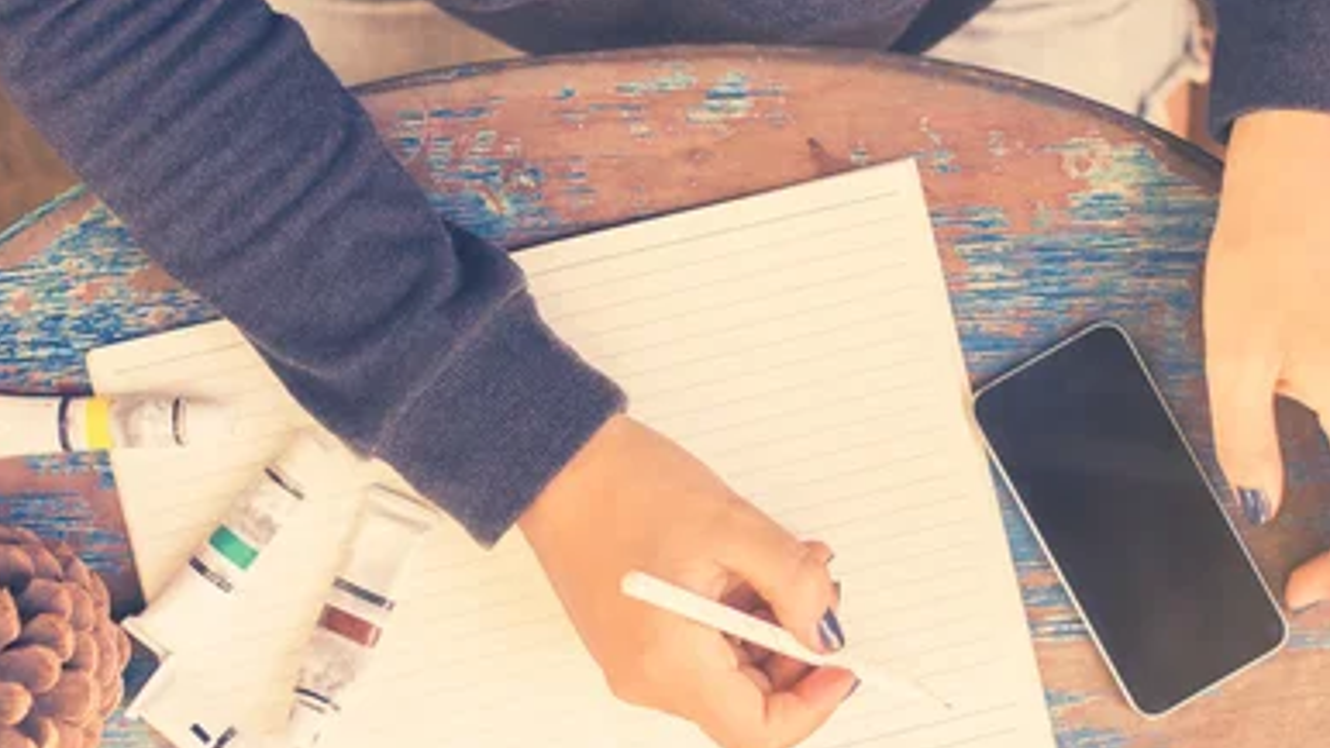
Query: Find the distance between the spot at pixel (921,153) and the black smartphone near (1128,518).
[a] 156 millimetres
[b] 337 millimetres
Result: a
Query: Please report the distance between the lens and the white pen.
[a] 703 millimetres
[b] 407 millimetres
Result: a
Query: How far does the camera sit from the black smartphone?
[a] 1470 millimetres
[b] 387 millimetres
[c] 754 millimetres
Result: c
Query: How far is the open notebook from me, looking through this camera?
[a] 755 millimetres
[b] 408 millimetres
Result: a
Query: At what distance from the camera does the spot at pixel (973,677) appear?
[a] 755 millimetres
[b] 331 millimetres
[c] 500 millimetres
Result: a
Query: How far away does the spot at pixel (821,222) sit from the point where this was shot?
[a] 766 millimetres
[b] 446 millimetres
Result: a
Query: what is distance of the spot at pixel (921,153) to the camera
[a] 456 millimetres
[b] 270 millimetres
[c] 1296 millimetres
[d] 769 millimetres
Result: d
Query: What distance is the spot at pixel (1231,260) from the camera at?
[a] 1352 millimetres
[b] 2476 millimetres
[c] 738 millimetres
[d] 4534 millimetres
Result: c
